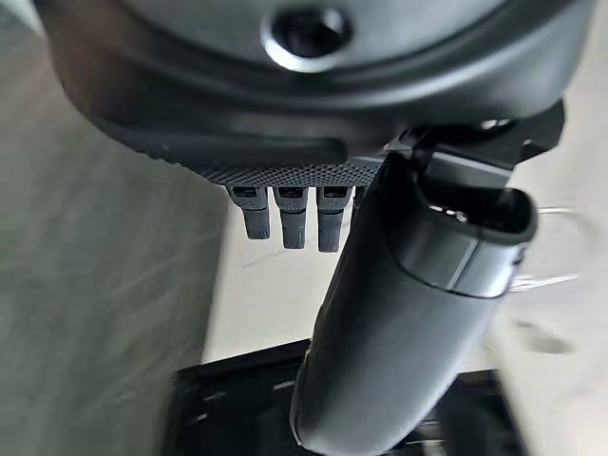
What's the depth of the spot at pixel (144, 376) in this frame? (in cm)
The camera is 68.4 centimeters from the spot at pixel (144, 376).
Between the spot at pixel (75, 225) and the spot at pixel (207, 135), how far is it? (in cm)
roughly 82.0 centimeters
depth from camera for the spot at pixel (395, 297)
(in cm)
Estimated at 6.2 centimeters.
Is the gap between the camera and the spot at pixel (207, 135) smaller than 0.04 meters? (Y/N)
N
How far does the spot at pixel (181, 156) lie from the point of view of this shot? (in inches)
It's about 2.5 inches away.
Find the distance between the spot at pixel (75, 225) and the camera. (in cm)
It's about 66.9 centimeters away.
